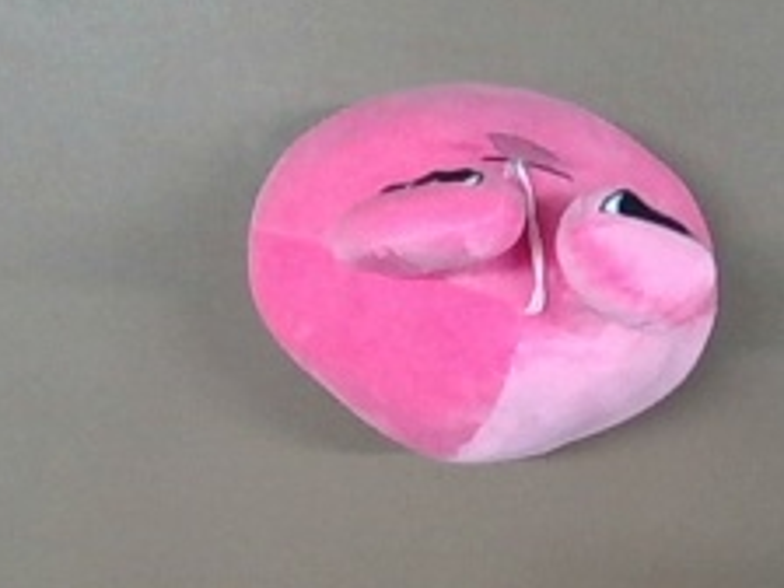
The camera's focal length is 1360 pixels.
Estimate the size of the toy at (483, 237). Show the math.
Physical span ≈ 14.4 cm
Edge pixels: (483, 85), (483, 460)
Apparent span = 460 - 85 = 375 px
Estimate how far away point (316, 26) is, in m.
0.595
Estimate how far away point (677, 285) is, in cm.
43.5
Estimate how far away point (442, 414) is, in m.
0.514
